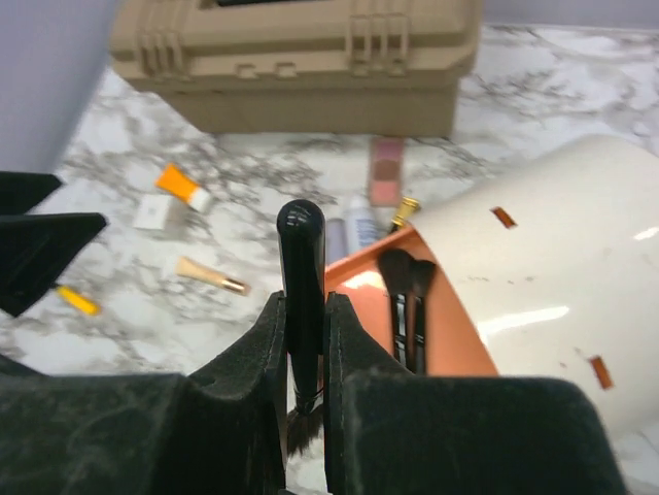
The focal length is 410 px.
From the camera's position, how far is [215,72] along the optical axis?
46.3cm

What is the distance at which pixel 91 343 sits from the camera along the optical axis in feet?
2.06

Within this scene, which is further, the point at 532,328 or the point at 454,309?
the point at 454,309

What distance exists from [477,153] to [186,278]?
0.46 m

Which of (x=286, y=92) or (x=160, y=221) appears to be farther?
(x=160, y=221)

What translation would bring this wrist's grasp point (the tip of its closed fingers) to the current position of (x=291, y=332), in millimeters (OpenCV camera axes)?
(-5, 1, -46)

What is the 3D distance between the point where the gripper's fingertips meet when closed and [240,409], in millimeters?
103

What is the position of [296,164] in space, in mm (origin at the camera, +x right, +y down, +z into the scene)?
(-56, -132, 621)

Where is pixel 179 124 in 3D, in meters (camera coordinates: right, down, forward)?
(-0.268, -0.220, 0.702)

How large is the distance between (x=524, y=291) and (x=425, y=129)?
13.90 inches

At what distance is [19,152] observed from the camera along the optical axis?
0.73m

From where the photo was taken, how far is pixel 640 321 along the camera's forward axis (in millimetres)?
240

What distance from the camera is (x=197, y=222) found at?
2.092ft

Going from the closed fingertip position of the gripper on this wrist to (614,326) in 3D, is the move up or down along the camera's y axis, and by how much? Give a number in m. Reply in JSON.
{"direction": "down", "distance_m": 0.027}

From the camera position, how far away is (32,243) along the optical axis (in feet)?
0.86

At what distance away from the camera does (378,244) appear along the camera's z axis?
0.34 m

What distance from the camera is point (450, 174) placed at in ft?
1.82

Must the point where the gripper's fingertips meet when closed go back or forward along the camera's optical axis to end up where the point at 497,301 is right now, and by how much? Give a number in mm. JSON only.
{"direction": "forward", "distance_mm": 109}

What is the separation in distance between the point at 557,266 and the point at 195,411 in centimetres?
26.6

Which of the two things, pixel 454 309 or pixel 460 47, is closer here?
pixel 454 309

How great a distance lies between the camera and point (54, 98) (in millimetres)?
765

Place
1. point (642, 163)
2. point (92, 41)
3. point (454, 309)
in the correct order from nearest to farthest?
point (642, 163), point (454, 309), point (92, 41)

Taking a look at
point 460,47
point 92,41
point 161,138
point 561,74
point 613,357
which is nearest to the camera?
point 613,357

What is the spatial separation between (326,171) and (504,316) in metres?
0.40

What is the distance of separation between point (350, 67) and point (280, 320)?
366 mm

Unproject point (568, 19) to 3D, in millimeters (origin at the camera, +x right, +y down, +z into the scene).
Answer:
(335, -327, 565)

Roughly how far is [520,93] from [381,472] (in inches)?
25.11
